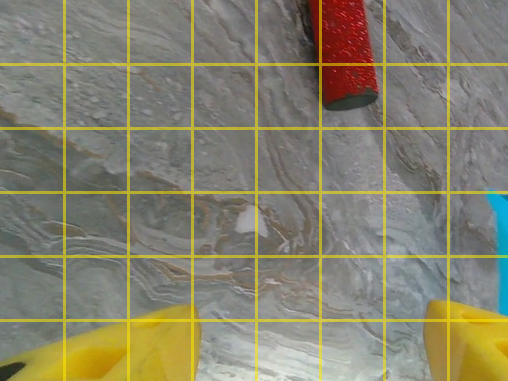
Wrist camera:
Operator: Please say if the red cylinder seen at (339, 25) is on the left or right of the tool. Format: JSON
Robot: {"estimate": "right"}
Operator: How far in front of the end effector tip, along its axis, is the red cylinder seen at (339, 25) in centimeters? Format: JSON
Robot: {"estimate_cm": 20.5}
